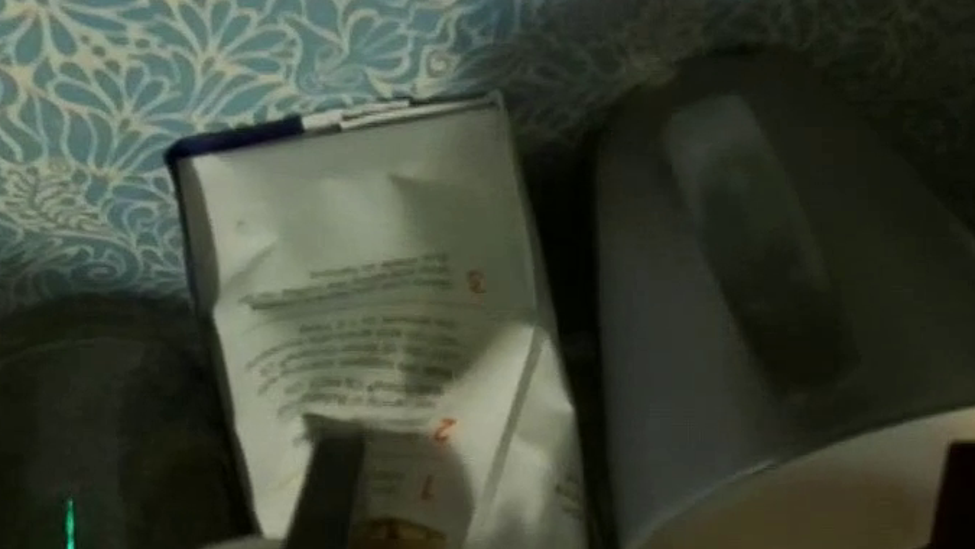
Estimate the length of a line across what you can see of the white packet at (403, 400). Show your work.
Real size ≈ 6.2 cm
Edge pixels: (237, 439), (562, 364)
Size in pixels = √((562 − 237)² + (439 − 364)²) = 334 px
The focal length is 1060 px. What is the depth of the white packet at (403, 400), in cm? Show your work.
Distance = focal length × real size / size in pixels = 1060 × 6.2 / 334 = 19.7 cm
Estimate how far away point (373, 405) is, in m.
0.179
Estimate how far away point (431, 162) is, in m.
0.214
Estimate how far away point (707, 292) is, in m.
0.190
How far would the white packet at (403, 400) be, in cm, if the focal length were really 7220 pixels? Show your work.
Distance = focal length × real size / size in pixels = 7220 × 6.2 / 334 = 134.0 cm
